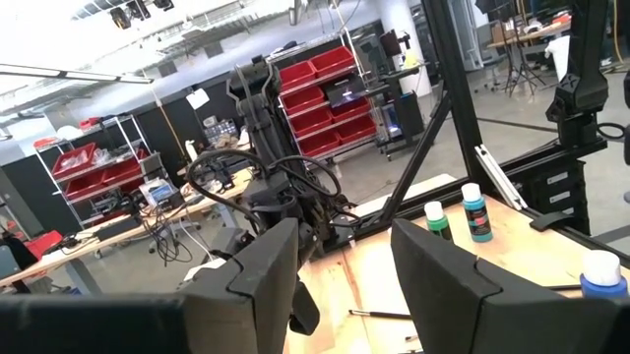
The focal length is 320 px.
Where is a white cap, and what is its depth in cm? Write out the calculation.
Position in the image: (602, 271)
Endpoints: (601, 251), (601, 285)
Apparent size = 285 − 251 = 34 px
True size ≈ 3.1 cm
Depth = focal length × true size / apparent size = 320 × 3.1 / 34 = 29.2 cm
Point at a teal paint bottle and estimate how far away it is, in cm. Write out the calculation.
Position in the image: (475, 209)
Endpoints: (469, 184), (483, 241)
Apparent size = √((483 − 469)² + (241 − 184)²) = 59 px
True size ≈ 10.2 cm
Depth = focal length × true size / apparent size = 320 × 10.2 / 59 = 55.3 cm
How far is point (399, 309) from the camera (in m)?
0.46
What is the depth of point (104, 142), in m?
4.36
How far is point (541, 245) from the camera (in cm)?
47.9
